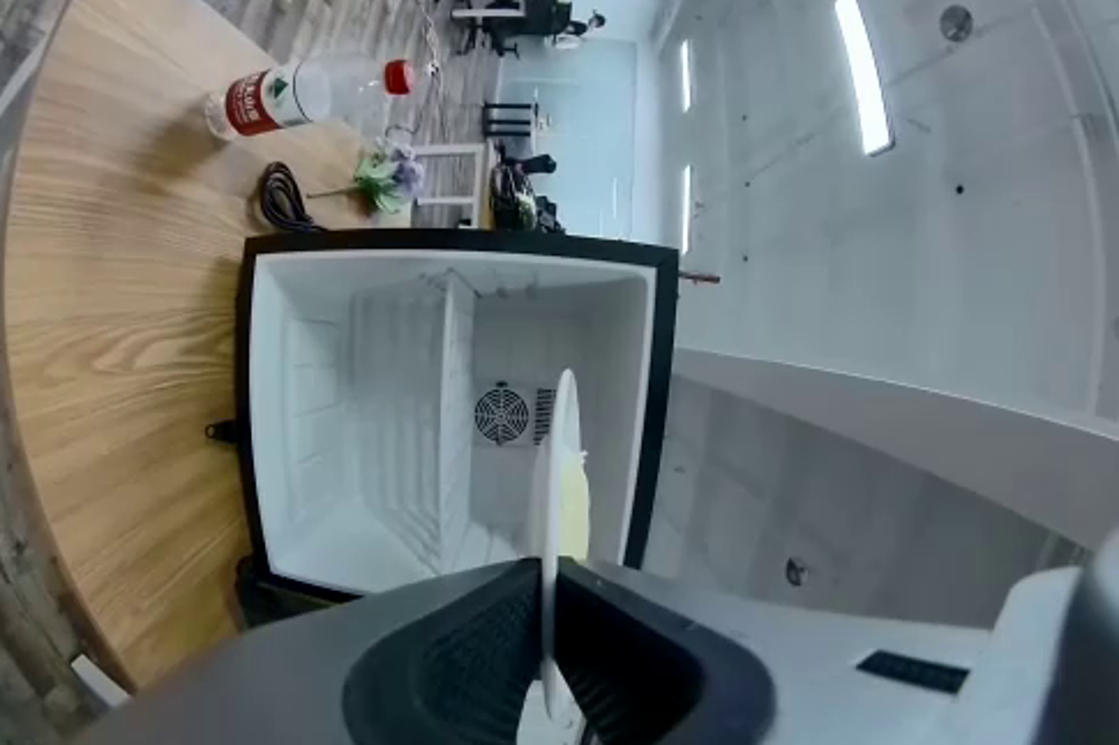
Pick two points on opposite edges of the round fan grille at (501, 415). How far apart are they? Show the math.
Real size ≈ 8.3 cm
Endpoints: (482, 396), (521, 435)
Apparent size = √((521 − 482)² + (435 − 396)²) = 55 px
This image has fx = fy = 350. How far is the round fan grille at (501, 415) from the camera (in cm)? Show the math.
Distance from the camera = focal length × real size / apparent size = 350 × 8.3 / 55 = 52.8 cm
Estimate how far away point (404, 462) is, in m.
0.518
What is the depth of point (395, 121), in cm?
193.0
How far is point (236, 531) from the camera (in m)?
0.324
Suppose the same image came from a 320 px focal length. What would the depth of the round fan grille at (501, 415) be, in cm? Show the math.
Distance from the camera = focal length × real size / apparent size = 320 × 8.3 / 55 = 48.3 cm
